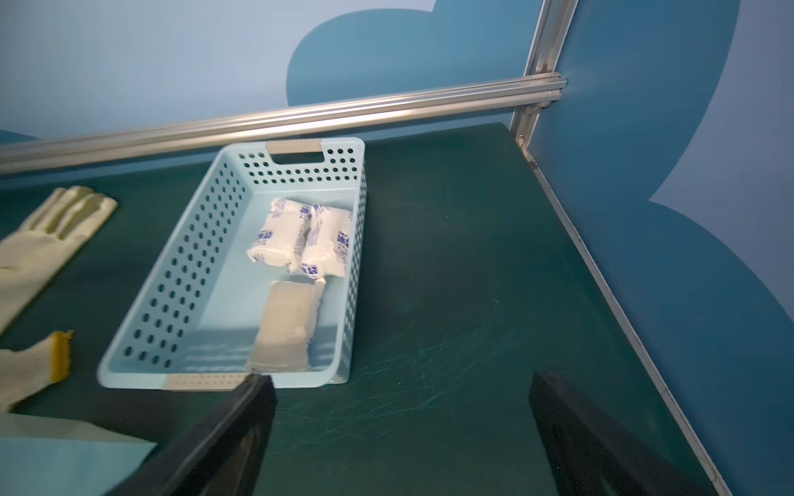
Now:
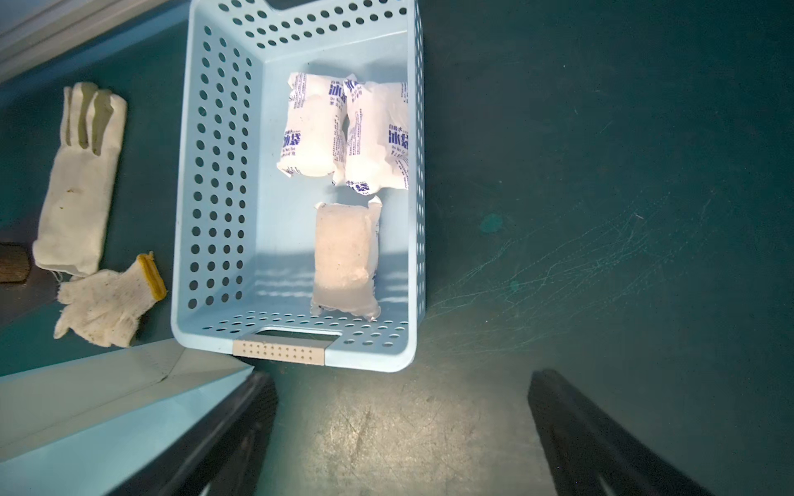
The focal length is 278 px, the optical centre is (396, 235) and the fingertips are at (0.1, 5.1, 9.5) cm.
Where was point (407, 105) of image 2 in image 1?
[351, 222]
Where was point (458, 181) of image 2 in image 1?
[384, 277]
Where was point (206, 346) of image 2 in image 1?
[135, 383]
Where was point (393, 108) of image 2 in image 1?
[343, 222]
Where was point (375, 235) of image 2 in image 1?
[316, 308]
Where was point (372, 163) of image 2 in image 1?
[324, 251]
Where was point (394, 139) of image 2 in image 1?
[341, 240]
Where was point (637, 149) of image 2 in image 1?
[490, 262]
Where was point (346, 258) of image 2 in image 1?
[290, 318]
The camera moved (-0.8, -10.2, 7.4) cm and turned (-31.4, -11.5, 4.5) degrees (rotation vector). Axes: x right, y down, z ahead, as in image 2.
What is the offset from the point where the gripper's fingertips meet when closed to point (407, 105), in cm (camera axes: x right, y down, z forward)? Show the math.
Match in image 1: (351, 222)
Lens distortion: small, but non-square pixels can throw off triangulation
Estimated depth ≈ 24.8 cm
Right of the camera ≈ 0.9 cm
Down from the camera ≈ -10.8 cm
From the fingertips = (right, down, depth) - fingertips = (0.9, -10.8, 24.8) - (0.1, 5.1, 9.5) = (0.8, -15.9, 15.3) cm
Between the fingers? no
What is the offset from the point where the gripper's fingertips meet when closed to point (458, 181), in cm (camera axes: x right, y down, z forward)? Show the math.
Match in image 1: (384, 277)
Lens distortion: small, but non-square pixels can throw off triangulation
Estimated depth ≈ 25.9 cm
Right of the camera ≈ 5.8 cm
Down from the camera ≈ -4.6 cm
From the fingertips = (right, down, depth) - fingertips = (5.8, -4.6, 25.9) - (0.1, 5.1, 9.5) = (5.7, -9.7, 16.4) cm
Between the fingers? no
